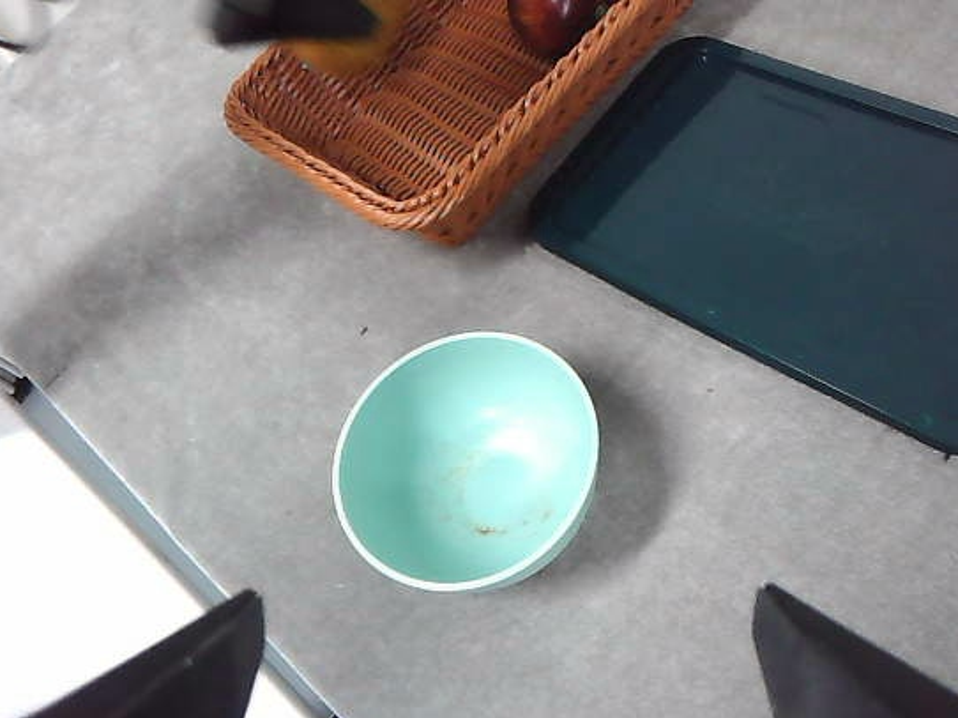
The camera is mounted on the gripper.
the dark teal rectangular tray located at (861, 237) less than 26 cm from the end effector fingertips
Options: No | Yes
No
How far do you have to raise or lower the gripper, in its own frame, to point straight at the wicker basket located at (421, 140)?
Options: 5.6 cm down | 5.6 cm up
5.6 cm up
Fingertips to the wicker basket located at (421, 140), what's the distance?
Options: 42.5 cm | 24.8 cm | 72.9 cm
42.5 cm
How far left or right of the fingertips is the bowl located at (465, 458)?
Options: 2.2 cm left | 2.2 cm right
2.2 cm left
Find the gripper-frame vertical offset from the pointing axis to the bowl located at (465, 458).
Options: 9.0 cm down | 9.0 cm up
9.0 cm down
